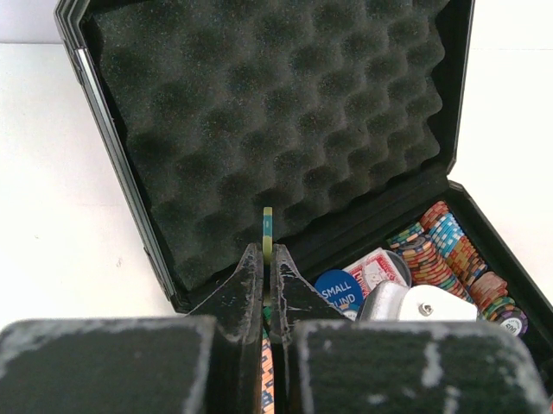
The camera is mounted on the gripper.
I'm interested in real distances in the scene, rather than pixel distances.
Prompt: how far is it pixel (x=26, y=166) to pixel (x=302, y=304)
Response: 344 mm

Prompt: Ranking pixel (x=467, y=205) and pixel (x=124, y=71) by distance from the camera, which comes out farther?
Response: pixel (x=467, y=205)

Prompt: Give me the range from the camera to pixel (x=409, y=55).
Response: 315 mm

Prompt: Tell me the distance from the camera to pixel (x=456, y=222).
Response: 390 mm

